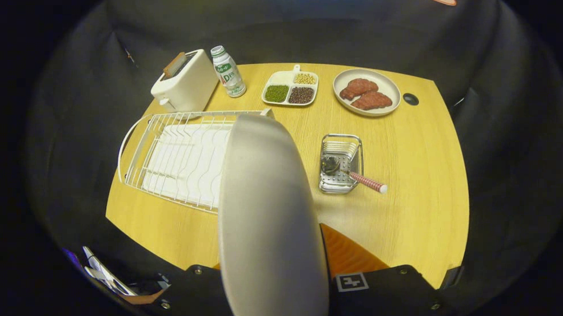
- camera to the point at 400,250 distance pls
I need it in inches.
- That's 11.2in.
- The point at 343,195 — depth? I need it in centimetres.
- Roughly 37.0cm.
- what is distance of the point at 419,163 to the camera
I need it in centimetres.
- Looks like 36.0cm.
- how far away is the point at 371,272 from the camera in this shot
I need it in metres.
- Close to 0.064m.
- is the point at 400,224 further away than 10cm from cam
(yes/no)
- Yes.
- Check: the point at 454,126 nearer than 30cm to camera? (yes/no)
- No.
